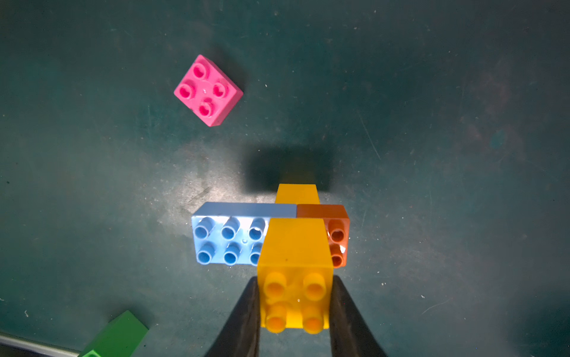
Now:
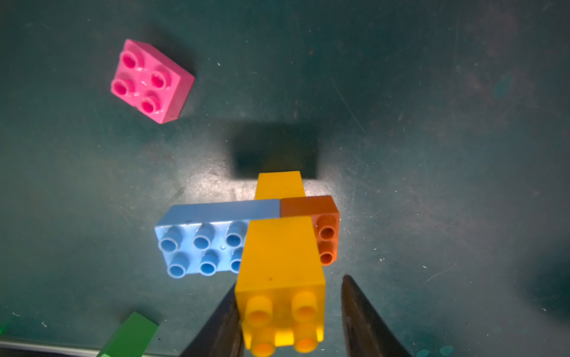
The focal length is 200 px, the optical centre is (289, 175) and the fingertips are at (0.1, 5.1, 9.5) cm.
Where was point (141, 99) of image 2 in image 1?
[200, 103]
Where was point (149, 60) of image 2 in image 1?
[214, 73]
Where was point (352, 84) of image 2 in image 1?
[375, 118]
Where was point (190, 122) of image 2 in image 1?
[230, 129]
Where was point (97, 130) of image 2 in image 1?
[145, 124]
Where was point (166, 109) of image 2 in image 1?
[217, 115]
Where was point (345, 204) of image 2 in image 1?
[356, 223]
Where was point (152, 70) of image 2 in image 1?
[215, 82]
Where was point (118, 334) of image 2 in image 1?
[105, 333]
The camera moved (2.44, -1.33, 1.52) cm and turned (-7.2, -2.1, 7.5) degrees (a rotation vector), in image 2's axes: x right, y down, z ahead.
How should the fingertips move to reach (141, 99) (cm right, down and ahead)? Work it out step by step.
Match in image 1: (200, 103)
Lens distortion: small
Without the rotation = (200, 103) rotated by (7.2, 2.1, -7.5) degrees = (194, 87)
Disparity in x = 194 - 141 = 53 px
Pixels from centre = 194 - 289 = -95 px
Depth = (focal length · move right - pixels from centre · move ahead) / disparity = (200 · 2.44 - (-95) · 1.52) / 53 = (488 - (-144.4)) / 53 = 632.4 / 53 = 11.9 cm
Right of the camera ≈ -8.8 cm
Down from the camera ≈ -4.2 cm
Offset = (right, down, depth) - fingertips = (-8.8, -4.2, 11.9) - (0.1, 5.1, 9.5) = (-8.9, -9.3, 2.4) cm
Is that point where the fingertips would close? no
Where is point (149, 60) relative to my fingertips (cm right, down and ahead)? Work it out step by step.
Match in image 1: (214, 73)
Lens distortion: small
Without the rotation = (214, 73) rotated by (7.2, 2.1, -7.5) degrees = (202, 52)
Disparity in x = 202 - 149 = 53 px
Pixels from centre = 202 - 289 = -87 px
Depth = (focal length · move right - pixels from centre · move ahead) / disparity = (200 · 2.44 - (-87) · 1.52) / 53 = (488 - (-132.24)) / 53 = 620.24 / 53 = 11.7 cm
Right of the camera ≈ -8.2 cm
Down from the camera ≈ -6.3 cm
Offset = (right, down, depth) - fingertips = (-8.2, -6.3, 11.7) - (0.1, 5.1, 9.5) = (-8.3, -11.4, 2.2) cm
Is that point where the fingertips would close? no
